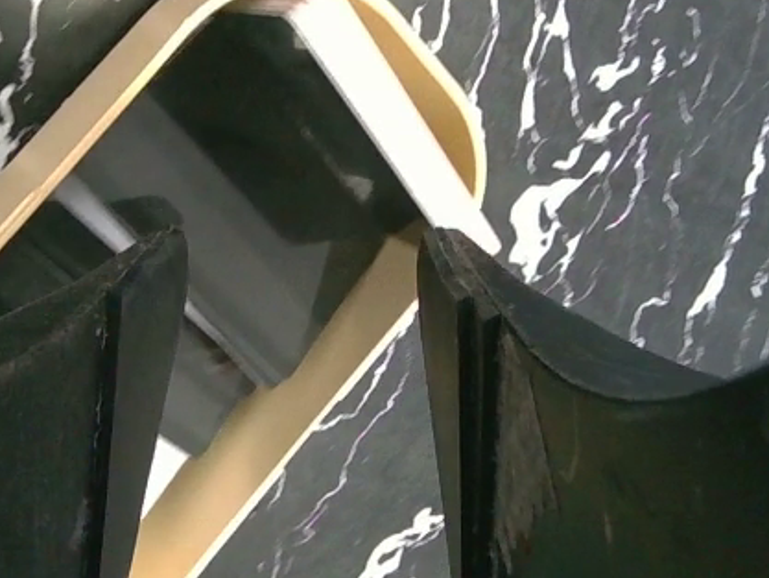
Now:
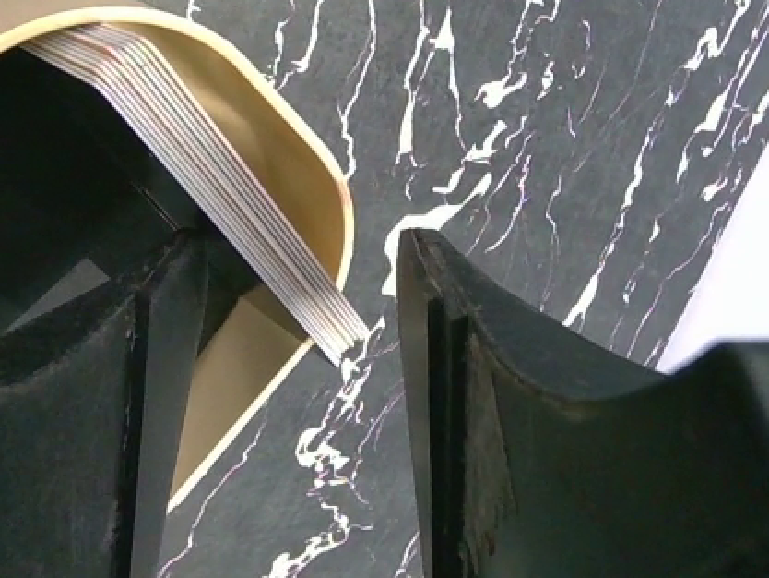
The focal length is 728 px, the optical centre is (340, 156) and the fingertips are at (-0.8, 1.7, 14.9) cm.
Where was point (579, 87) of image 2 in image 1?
[691, 74]
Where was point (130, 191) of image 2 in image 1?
[302, 135]
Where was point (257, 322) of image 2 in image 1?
[404, 260]
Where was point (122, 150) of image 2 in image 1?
[298, 97]
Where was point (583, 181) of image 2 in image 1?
[702, 166]
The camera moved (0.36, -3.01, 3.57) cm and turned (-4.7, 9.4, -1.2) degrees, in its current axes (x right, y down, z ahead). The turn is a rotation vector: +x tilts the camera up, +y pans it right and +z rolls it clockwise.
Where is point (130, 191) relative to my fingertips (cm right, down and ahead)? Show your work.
In image 1: (302, 135)
Lens distortion: small
Corrected for the turn = (302, 135) rotated by (4.7, -9.4, 1.2) degrees = (181, 72)
Disparity in y = 72 − 191 = -119 px
Pixels from centre = 72 − 156 = -84 px
Depth = (focal length × move down − pixels from centre × move ahead) / disparity = (728 × (-3.01) − (-84) × 3.57) / (-119) = (-2191.28 − (-299.88)) / (-119) = -1891.4 / (-119) = 15.9 cm
Right of the camera = (x − centre x) × depth / focal length = (130 − 340) × 15.9 / 728 = -4.6 cm
Down from the camera = (y − centre y) × depth / focal length = (191 − 156) × 15.9 / 728 = 0.8 cm
From the fingertips = (right, down, depth) − fingertips = (-4.6, 0.8, 15.9) − (-0.8, 1.7, 14.9) = (-3.8, -0.9, 1.0) cm
Is that point where the fingertips would close? maybe
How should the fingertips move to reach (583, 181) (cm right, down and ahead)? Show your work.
In image 1: (702, 166)
Lens distortion: small
Corrected for the turn = (702, 166) rotated by (4.7, -9.4, 1.2) degrees = (564, 113)
Disparity in y = 113 − 181 = -68 px
Pixels from centre = 113 − 156 = -43 px
Depth = (focal length × move down − pixels from centre × move ahead) / disparity = (728 × (-3.01) − (-43) × 3.57) / (-68) = (-2191.28 − (-153.51)) / (-68) = -2037.77 / (-68) = 30.0 cm
Right of the camera = (x − centre x) × depth / focal length = (583 − 340) × 30.0 / 728 = 10.0 cm
Down from the camera = (y − centre y) × depth / focal length = (181 − 156) × 30.0 / 728 = 1.0 cm
From the fingertips = (right, down, depth) − fingertips = (10.0, 1.0, 30.0) − (-0.8, 1.7, 14.9) = (10.8, -0.7, 15.1) cm
Is that point where the fingertips would close? no
